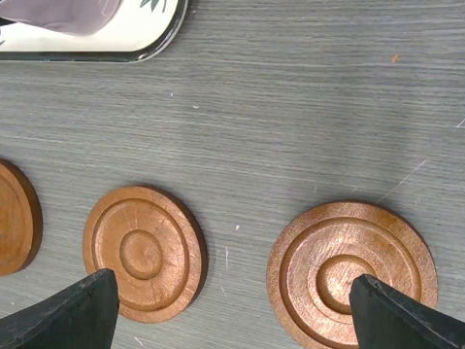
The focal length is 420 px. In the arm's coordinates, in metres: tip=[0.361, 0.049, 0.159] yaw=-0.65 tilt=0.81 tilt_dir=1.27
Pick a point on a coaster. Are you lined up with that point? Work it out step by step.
Coaster: pixel (348, 240)
Where the gripper would land if lowered straight down: (307, 233)
Offset right in the picture ≈ 0.025 m
Offset up in the picture ≈ -0.003 m
Picture right, in the arm's axes = (cos(yaw), sin(yaw)) = (cos(-0.65), sin(-0.65)) = (0.796, -0.605)
Picture up, in the arm's axes = (-sin(yaw), cos(yaw)) = (0.605, 0.796)
Move = offset right × picture right + offset up × picture up = 0.025 × (0.796, -0.605) + (-0.003) × (0.605, 0.796) = (0.018, -0.018) m
New position = tip + move = (0.361, 0.049) + (0.018, -0.018) = (0.379, 0.031) m
Distance to move = √(0.018² + (-0.018)²) = 0.025 m
Lined up (within 0.02 m)? 0.025 ≥ 0.02, so no
